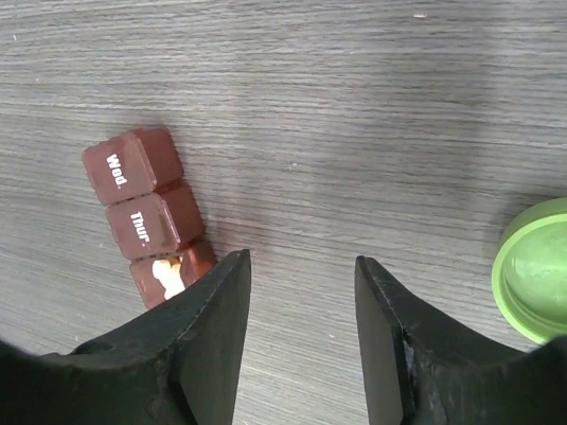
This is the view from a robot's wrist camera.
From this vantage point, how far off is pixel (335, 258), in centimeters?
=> 19.9 centimeters
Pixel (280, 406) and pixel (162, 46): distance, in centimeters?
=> 18.9 centimeters
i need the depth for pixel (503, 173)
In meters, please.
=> 0.155 meters
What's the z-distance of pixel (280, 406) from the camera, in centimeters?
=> 24.4 centimeters
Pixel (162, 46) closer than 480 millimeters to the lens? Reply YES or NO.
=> YES
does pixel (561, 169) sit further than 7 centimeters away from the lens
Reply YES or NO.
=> YES
